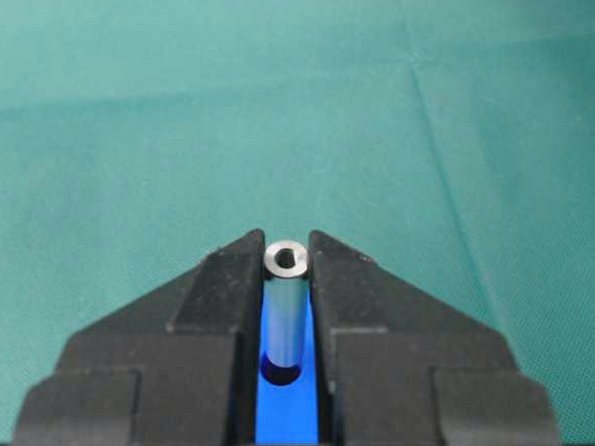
Q: Give an estimate of the distance between point x=28, y=92 and point x=357, y=354. (in cm)
A: about 28.4 centimeters
Q: please estimate depth for point x=30, y=122
(in cm)
A: about 31.4 centimeters
Q: What's the depth to point x=261, y=64 in cm?
A: about 33.3 centimeters
Q: How much more depth does point x=401, y=26 have than point x=357, y=354 in cm?
A: about 25.7 centimeters
Q: If I drew a straight line from point x=142, y=400 to point x=261, y=64, how long would it be in cm?
A: about 27.3 centimeters
Q: Between point x=401, y=26 and point x=455, y=108, how far is it in cm?
A: about 5.9 centimeters
Q: What depth would a depth sensor at the camera report for point x=455, y=108 in cm?
A: about 31.9 centimeters
